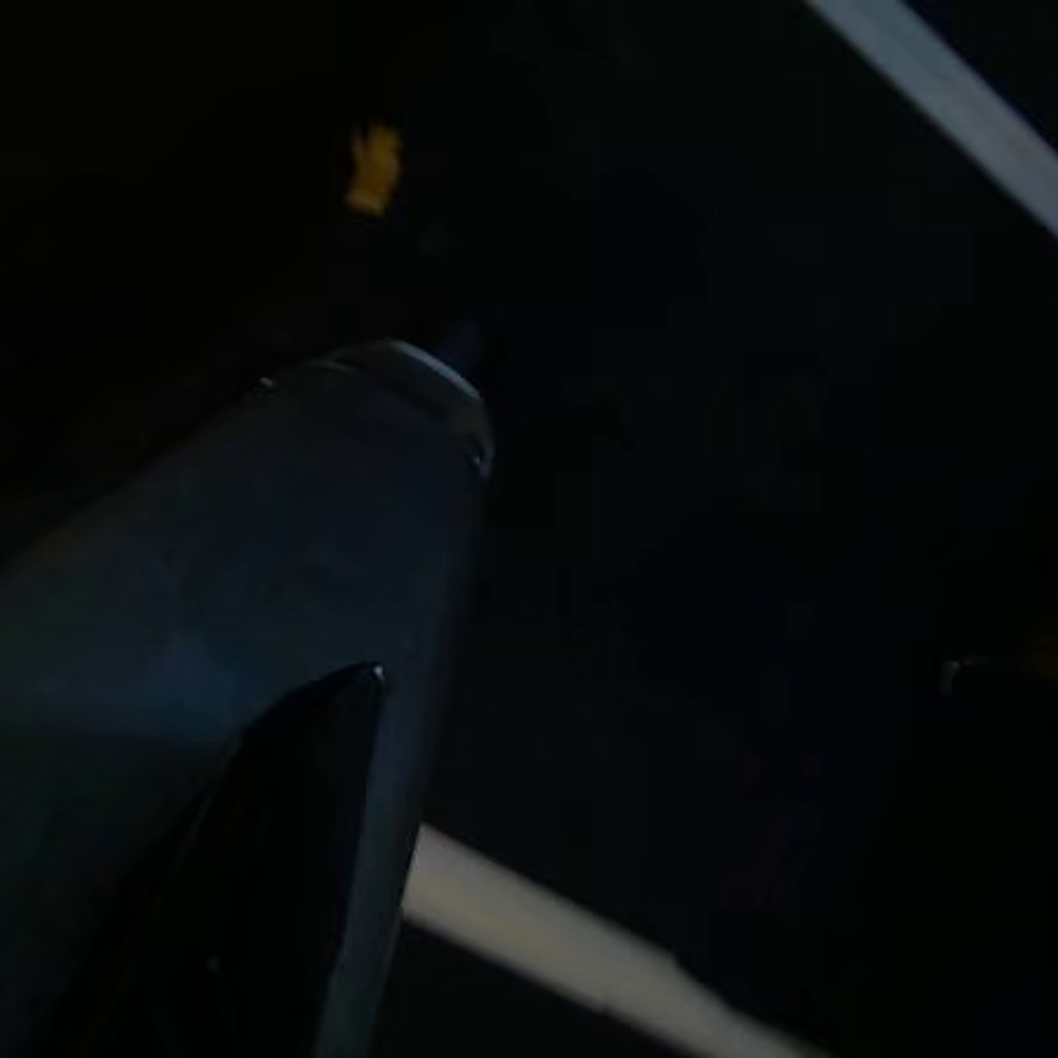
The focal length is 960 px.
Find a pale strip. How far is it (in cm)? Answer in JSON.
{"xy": [893, 41], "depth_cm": 55.2}
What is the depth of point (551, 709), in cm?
60.5
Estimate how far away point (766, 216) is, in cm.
56.5
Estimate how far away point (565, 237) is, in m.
0.556
